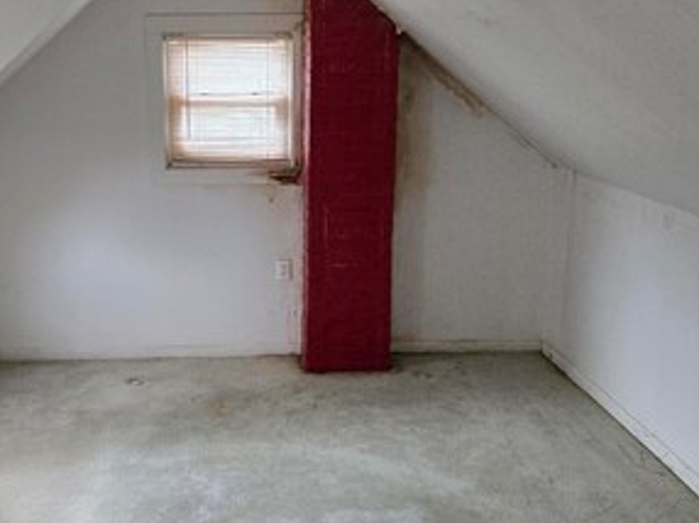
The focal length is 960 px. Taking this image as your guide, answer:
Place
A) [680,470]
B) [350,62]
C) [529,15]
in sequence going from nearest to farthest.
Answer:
[529,15] → [680,470] → [350,62]

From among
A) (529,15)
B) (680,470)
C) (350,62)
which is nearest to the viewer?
(529,15)

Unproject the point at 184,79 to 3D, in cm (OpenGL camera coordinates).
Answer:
(-85, 92, -495)

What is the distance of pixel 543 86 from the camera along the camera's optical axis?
344 centimetres

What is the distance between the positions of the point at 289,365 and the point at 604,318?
1.58 m

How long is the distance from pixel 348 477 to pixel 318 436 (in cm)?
43

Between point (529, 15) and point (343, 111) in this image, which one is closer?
point (529, 15)

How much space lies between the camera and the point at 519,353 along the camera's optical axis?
5.41 metres

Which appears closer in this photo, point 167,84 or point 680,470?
point 680,470

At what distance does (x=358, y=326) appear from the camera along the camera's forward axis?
16.4 ft

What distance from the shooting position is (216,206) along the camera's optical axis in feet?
16.6

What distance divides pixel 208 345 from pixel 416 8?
7.34 feet

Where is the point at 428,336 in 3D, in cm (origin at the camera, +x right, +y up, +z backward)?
(42, -42, -537)

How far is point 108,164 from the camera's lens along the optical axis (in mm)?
4940

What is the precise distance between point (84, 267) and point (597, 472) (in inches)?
109

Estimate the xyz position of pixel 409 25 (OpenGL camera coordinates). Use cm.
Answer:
(25, 105, -451)

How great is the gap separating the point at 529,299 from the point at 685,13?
361 cm

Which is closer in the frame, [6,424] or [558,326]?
[6,424]

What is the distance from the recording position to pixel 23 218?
4.93 metres

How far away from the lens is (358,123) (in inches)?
189

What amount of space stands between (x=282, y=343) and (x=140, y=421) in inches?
46.7

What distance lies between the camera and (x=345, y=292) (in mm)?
4957

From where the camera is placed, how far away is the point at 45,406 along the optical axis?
4.42 m
